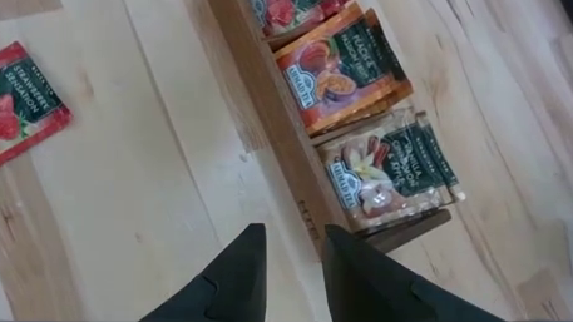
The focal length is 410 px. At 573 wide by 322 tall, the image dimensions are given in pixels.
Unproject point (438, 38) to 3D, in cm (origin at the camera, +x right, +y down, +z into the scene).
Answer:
(14.2, -11.6, 39.7)

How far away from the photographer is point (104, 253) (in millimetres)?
255

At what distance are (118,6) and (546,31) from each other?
0.426 m

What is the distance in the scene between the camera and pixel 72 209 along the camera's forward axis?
25.5 cm

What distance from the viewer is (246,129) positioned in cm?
30.9

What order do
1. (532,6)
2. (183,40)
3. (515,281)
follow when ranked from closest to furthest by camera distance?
(183,40), (515,281), (532,6)

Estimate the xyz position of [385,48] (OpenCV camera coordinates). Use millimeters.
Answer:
(65, -75, 276)

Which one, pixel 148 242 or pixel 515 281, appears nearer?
pixel 148 242

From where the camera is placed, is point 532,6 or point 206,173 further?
point 532,6

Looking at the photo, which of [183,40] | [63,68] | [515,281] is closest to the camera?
[63,68]

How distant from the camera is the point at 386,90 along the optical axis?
27.4 cm

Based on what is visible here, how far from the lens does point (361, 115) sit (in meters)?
0.282

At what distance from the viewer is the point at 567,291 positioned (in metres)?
0.377

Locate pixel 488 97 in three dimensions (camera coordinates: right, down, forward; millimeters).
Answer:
(190, -60, 400)

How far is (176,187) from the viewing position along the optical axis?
0.281 metres

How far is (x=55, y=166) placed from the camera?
25.7cm

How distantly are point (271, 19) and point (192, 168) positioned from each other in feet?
0.404

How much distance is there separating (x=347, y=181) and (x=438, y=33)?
0.209 meters

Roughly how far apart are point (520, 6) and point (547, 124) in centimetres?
12.9

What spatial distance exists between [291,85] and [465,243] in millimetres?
202

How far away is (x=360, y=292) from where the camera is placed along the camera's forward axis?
0.078m

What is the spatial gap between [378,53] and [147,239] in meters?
0.197

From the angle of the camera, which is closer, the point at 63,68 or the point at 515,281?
the point at 63,68
